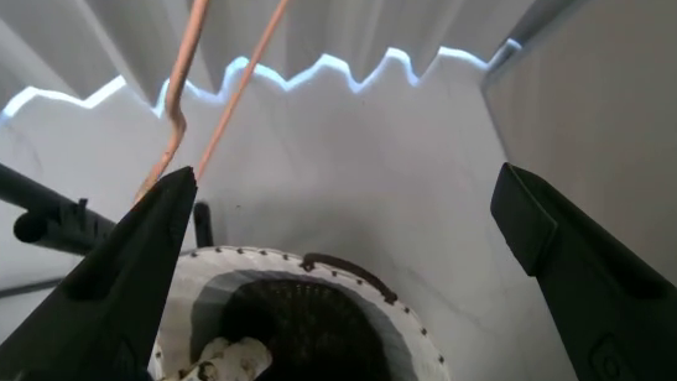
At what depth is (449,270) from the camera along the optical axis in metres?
1.086

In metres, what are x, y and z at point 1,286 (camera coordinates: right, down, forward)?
(-0.813, 0.232, 0.913)

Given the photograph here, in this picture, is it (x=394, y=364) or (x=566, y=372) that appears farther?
(x=566, y=372)

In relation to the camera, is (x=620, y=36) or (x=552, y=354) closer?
(x=620, y=36)

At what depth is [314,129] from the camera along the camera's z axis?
1130 mm

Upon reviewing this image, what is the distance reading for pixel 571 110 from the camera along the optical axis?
99.0 centimetres

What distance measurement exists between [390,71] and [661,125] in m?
0.662

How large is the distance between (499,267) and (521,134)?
0.375 m

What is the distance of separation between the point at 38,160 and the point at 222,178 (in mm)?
480

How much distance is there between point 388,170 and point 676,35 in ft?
2.137

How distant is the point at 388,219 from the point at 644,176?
56.1 cm

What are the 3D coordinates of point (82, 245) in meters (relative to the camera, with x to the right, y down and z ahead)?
(-0.229, 0.049, 0.344)

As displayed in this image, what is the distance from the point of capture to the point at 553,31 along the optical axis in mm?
1010

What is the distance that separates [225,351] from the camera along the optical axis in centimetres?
67.5

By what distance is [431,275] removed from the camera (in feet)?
3.533

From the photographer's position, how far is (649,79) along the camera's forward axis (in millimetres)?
824

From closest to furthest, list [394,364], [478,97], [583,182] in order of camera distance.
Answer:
1. [394,364]
2. [583,182]
3. [478,97]

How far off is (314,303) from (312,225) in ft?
0.694

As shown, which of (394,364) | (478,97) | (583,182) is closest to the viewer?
(394,364)

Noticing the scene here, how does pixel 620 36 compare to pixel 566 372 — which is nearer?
pixel 620 36

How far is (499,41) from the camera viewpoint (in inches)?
46.72

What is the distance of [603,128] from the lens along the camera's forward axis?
91.8 centimetres

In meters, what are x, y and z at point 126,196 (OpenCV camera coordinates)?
(-0.553, 0.015, 1.014)
